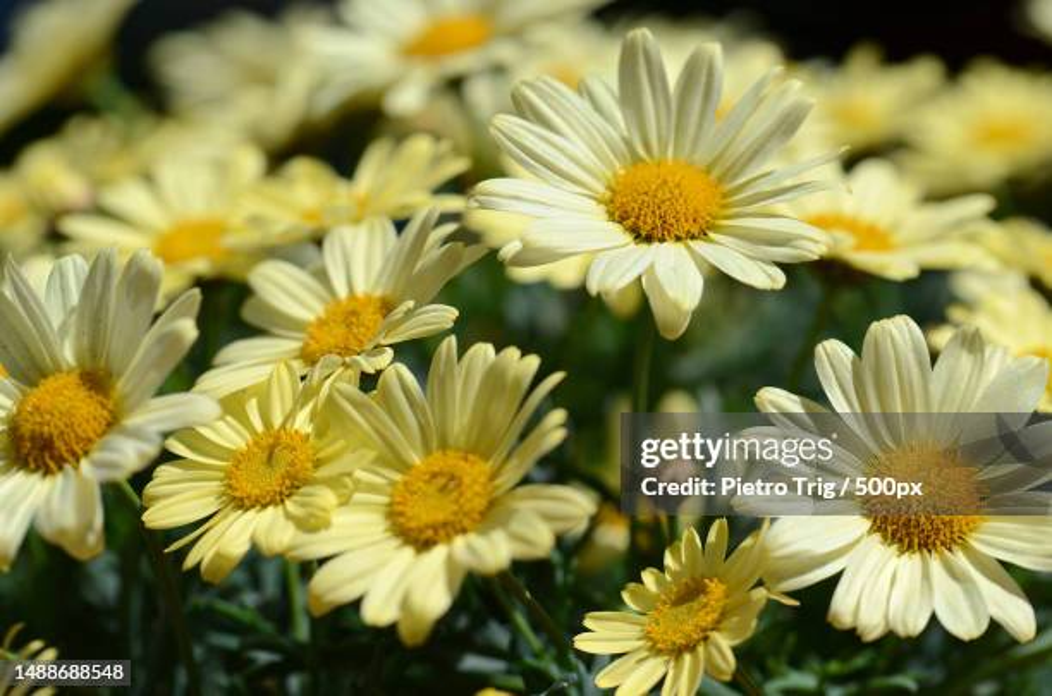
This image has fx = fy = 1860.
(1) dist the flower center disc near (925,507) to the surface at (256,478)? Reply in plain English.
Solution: The distance from the flower center disc near (925,507) to the surface at (256,478) is 0.088 m.
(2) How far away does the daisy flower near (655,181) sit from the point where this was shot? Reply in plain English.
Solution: From the lens, the daisy flower near (655,181) is about 0.268 m away.
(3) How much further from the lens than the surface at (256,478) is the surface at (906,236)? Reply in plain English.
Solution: Relative to the camera, the surface at (906,236) is deeper than the surface at (256,478) by 0.057 m.
